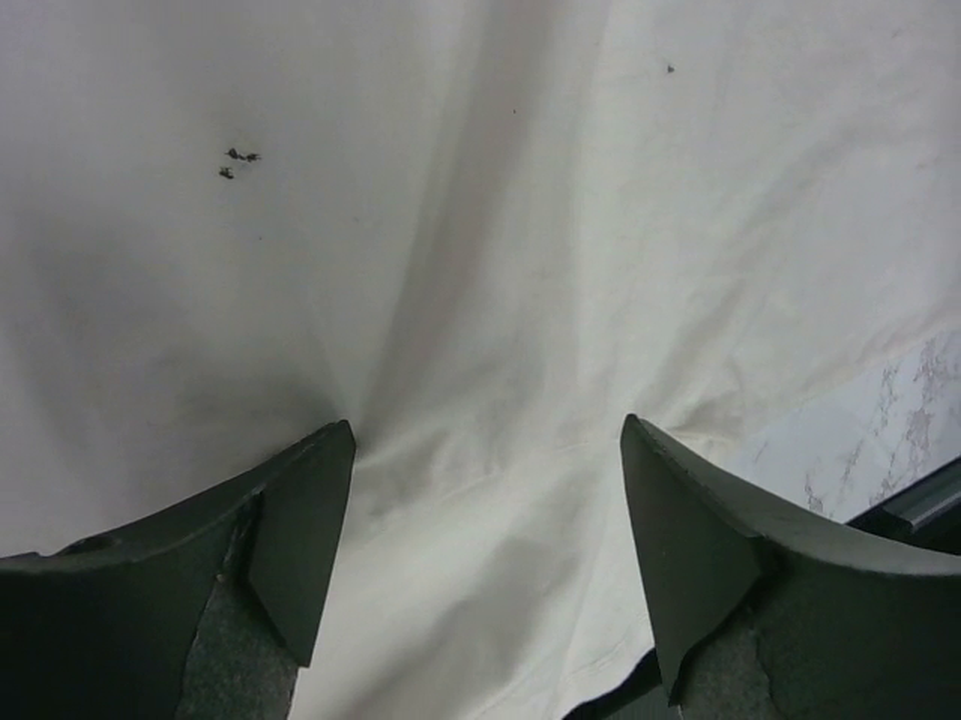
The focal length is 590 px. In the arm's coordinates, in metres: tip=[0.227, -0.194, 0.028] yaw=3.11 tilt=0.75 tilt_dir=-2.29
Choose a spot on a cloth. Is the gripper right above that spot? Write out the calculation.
Cloth: at (521, 224)
Where the gripper would land: (445, 408)
Gap right in the picture: about 0.022 m
Gap up in the picture: about 0.050 m
Picture right, in the arm's axes = (cos(yaw), sin(yaw)) = (cos(3.11), sin(3.11)) = (-1.000, 0.032)
Picture up, in the arm's axes = (-sin(yaw), cos(yaw)) = (-0.032, -1.000)
Move = gap right * picture right + gap up * picture up = 0.022 * (-1.000, 0.032) + 0.050 * (-0.032, -1.000) = (-0.024, -0.049) m
Target = tip + move = (0.227, -0.194) + (-0.024, -0.049) = (0.203, -0.243) m
Length of the move = sqrt((-0.024)^2 + (-0.049)^2) = 0.055 m
Lined up (within 0.02 m)? 0.055 >= 0.02, so no
